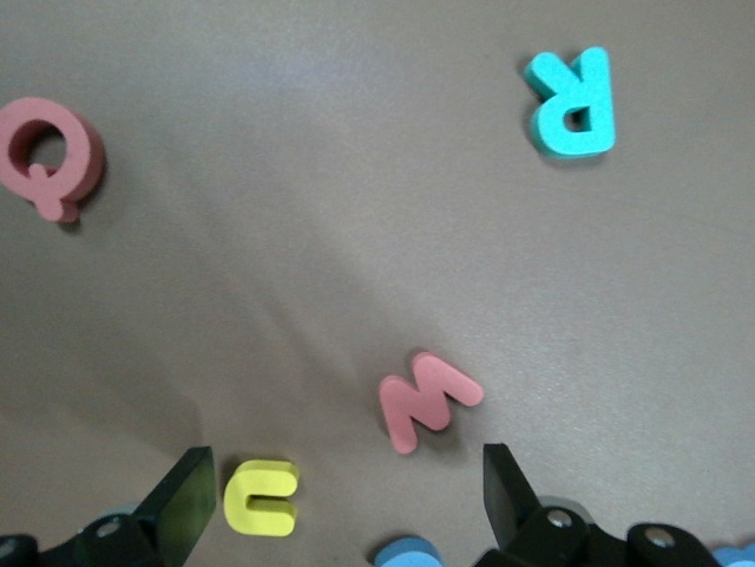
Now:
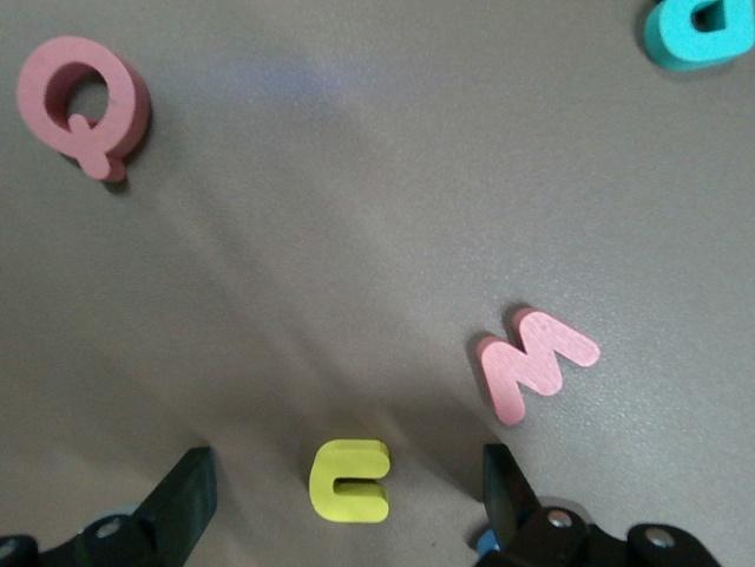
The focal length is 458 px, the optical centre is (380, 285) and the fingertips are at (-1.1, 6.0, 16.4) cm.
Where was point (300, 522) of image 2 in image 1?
[215, 533]
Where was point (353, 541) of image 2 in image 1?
[260, 552]
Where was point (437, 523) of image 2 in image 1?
[339, 540]
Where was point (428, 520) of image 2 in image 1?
[332, 536]
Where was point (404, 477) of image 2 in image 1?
[311, 496]
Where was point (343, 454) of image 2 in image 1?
[256, 473]
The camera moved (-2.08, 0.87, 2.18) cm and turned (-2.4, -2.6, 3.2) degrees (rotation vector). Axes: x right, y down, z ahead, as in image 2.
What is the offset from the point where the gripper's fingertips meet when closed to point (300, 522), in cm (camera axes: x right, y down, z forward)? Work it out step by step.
In image 1: (215, 533)
Lens distortion: small
Corrected for the turn = (215, 533) rotated by (2.4, 2.6, -3.2) degrees = (254, 513)
Disparity in x = 254 − 300 = -46 px
Pixels from centre = 254 − 380 = -126 px
Depth = (focal length × move right − pixels from centre × move ahead) ÷ disparity = (458 × (-2.08) − (-126) × 2.18) ÷ (-46) = (-952.64 − (-274.68)) ÷ (-46) = -677.96 ÷ (-46) = 14.7 cm
Right of the camera = (x − centre x) × depth ÷ focal length = (300 − 380) × 14.7 ÷ 458 = -2.6 cm
Down from the camera = (y − centre y) × depth ÷ focal length = (522 − 285) × 14.7 ÷ 458 = 7.6 cm
Offset = (right, down, depth) − fingertips = (-2.6, 7.6, 14.7) − (-1.1, 6.0, 16.4) = (-1.5, 1.6, -1.7) cm
If I closed now, would that point be between the fingertips? maybe
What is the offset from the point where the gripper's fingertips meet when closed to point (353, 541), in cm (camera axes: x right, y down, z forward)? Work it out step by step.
In image 1: (260, 552)
Lens distortion: small
Corrected for the turn = (260, 552) rotated by (2.4, 2.6, -3.2) degrees = (298, 530)
Disparity in x = 298 − 353 = -55 px
Pixels from centre = 298 − 380 = -82 px
Depth = (focal length × move right − pixels from centre × move ahead) ÷ disparity = (458 × (-2.08) − (-82) × 2.18) ÷ (-55) = (-952.64 − (-178.76)) ÷ (-55) = -773.88 ÷ (-55) = 14.1 cm
Right of the camera = (x − centre x) × depth ÷ focal length = (353 − 380) × 14.1 ÷ 458 = -0.8 cm
Down from the camera = (y − centre y) × depth ÷ focal length = (541 − 285) × 14.1 ÷ 458 = 7.9 cm
Offset = (right, down, depth) − fingertips = (-0.8, 7.9, 14.1) − (-1.1, 6.0, 16.4) = (0.3, 1.9, -2.3) cm
If I closed now, would that point be between the fingertips? maybe
